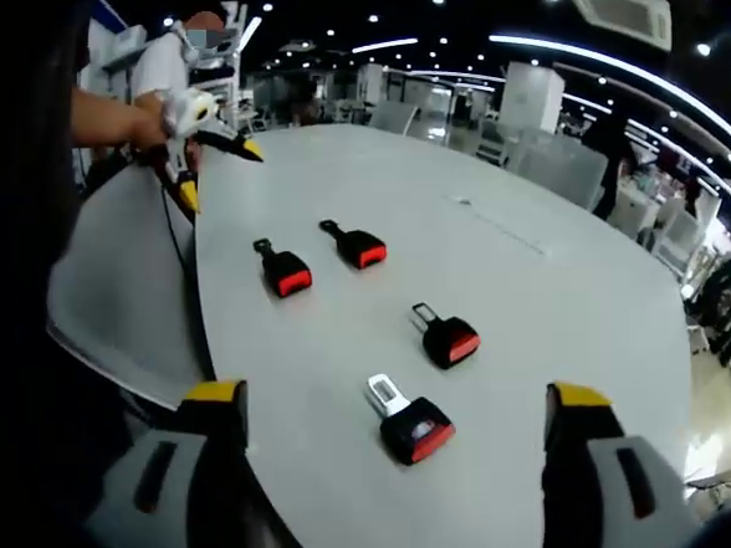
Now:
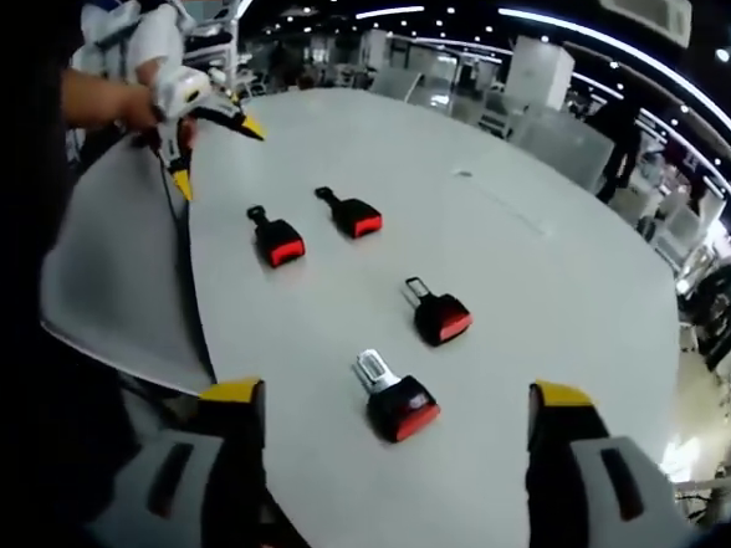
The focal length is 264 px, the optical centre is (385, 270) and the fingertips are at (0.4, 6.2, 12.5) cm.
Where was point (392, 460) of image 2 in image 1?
[407, 482]
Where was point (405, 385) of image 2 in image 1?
[418, 407]
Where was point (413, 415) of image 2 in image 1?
[428, 436]
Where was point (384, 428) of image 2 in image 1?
[399, 450]
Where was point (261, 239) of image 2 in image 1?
[268, 270]
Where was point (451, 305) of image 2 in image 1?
[459, 327]
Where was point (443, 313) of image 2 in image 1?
[451, 336]
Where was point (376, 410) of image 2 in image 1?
[389, 434]
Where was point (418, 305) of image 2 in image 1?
[426, 329]
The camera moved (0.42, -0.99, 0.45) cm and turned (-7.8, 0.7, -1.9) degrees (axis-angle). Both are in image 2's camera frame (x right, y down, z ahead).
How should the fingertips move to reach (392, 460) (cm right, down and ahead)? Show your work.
Same point in image 1: (407, 482)
Lens distortion: too large to triangulate
Depth ≈ 17.8 cm
Right of the camera ≈ 0.6 cm
Down from the camera ≈ 15.8 cm
From the fingertips = (right, down, depth) - fingertips = (0.6, 15.8, 17.8) - (0.4, 6.2, 12.5) = (0.2, 9.6, 5.3) cm
Between the fingers? no
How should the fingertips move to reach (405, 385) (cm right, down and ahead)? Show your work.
Same point in image 1: (418, 407)
Lens distortion: too large to triangulate
Depth ≈ 20.5 cm
Right of the camera ≈ 1.7 cm
Down from the camera ≈ 9.6 cm
From the fingertips = (right, down, depth) - fingertips = (1.7, 9.6, 20.5) - (0.4, 6.2, 12.5) = (1.3, 3.4, 8.0) cm
Between the fingers? no
